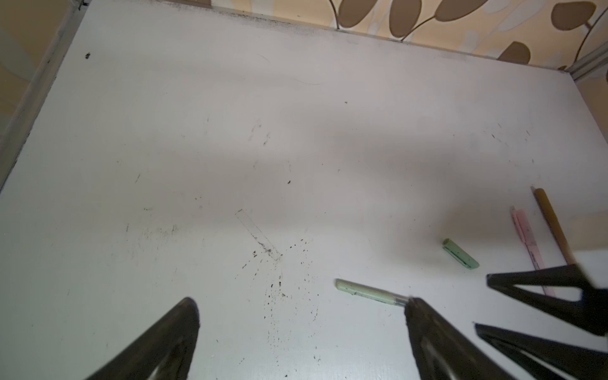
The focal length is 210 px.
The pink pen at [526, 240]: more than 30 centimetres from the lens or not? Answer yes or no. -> yes
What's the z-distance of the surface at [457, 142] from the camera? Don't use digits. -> forty-one centimetres
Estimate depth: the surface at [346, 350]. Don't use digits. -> twenty-seven centimetres
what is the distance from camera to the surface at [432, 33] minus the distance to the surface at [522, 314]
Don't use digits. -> eighteen centimetres
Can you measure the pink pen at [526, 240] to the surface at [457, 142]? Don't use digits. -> nineteen centimetres
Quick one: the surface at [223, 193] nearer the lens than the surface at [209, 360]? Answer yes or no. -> no
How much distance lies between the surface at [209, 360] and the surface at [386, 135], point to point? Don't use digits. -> forty-one centimetres
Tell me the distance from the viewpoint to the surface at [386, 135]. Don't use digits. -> thirty-nine centimetres
